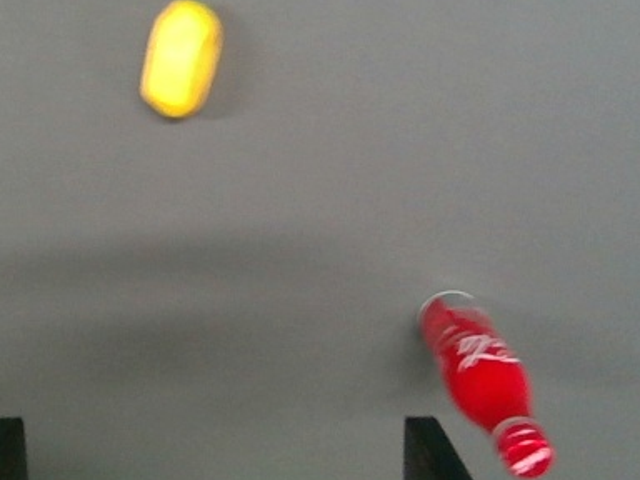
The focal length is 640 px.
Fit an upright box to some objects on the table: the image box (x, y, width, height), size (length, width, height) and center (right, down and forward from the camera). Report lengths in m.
- red coca-cola bottle: [418, 292, 137, 186]; [0.048, 0.024, 0.199]; [0.104, 0.083, 0.451] m
- yellow capsule-shaped object: [140, 0, 82, 118]; [0.080, 0.048, 0.043]; [-0.098, -0.131, 0.450] m

